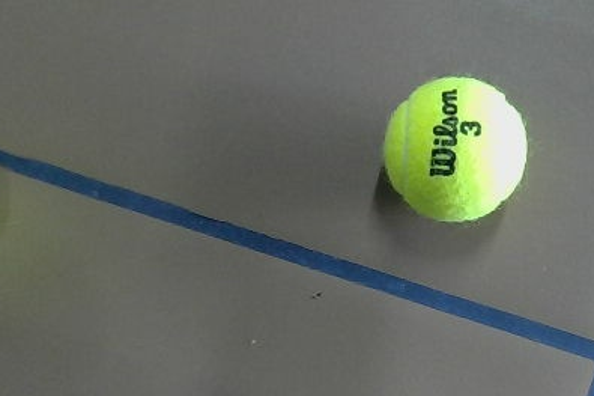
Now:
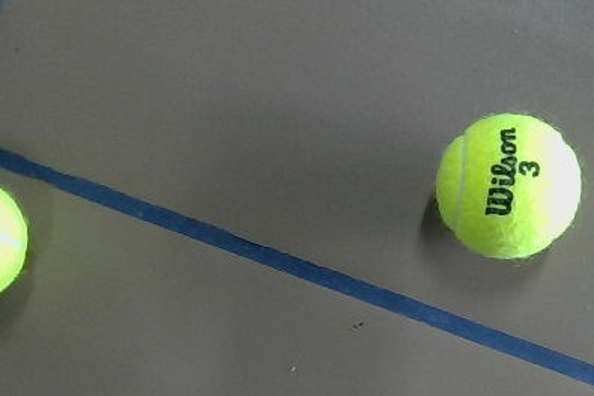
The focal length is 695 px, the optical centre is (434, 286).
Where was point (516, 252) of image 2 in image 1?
[464, 214]
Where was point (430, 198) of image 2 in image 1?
[381, 165]
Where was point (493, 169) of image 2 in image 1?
[435, 130]
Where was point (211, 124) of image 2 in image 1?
[162, 101]
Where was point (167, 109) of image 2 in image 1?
[118, 88]
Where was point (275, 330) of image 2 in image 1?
[234, 304]
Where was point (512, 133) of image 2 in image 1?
[453, 94]
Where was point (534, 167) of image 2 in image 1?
[476, 127]
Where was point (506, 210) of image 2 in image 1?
[449, 170]
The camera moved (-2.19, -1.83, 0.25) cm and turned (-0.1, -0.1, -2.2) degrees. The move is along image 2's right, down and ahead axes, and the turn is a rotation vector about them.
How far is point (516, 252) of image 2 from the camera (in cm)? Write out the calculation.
Same point in image 1: (464, 214)
Lens distortion: small
With the camera's turn undone = (464, 214) rotated by (0.1, 0.1, 2.2) degrees = (468, 214)
Shift in x = 468 − 516 = -48 px
Pixels from centre = 468 − 434 = 34 px
Depth = (focal length × move right − pixels from centre × move ahead) / shift = (695 × (-2.19) − 34 × 0.25) / (-48) = (-1522.05 − 8.5) / (-48) = -1530.55 / (-48) = 31.9 cm
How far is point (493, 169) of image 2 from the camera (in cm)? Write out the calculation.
Same point in image 1: (435, 130)
Lens distortion: small
With the camera's turn undone = (435, 130) rotated by (0.1, 0.1, 2.2) degrees = (442, 129)
Shift in x = 442 − 493 = -51 px
Pixels from centre = 442 − 434 = 8 px
Depth = (focal length × move right − pixels from centre × move ahead) / shift = (695 × (-2.19) − 8 × 0.25) / (-51) = (-1522.05 − 2) / (-51) = -1524.05 / (-51) = 29.9 cm
